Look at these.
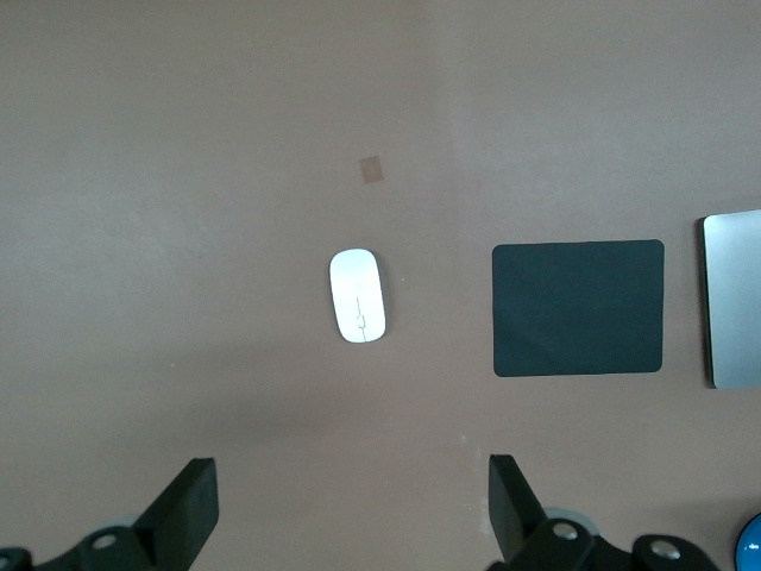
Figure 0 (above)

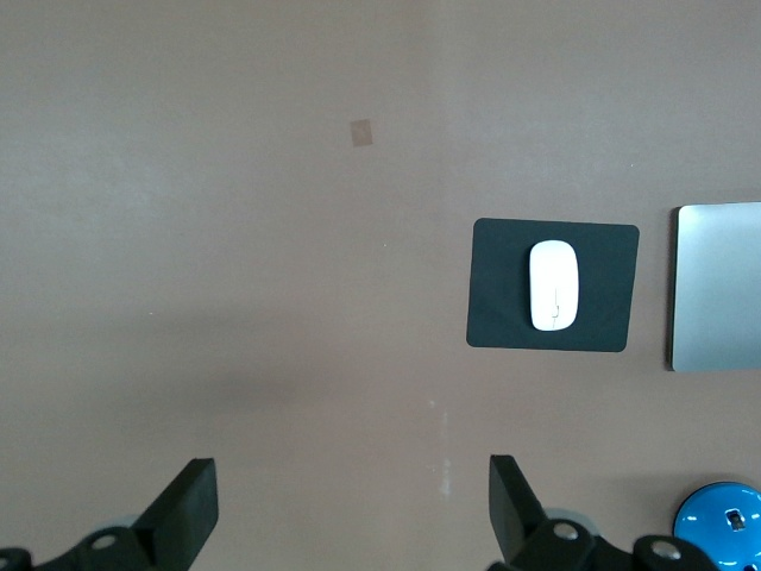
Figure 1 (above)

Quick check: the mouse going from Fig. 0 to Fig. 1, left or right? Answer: right
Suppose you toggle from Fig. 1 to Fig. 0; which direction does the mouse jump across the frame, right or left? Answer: left
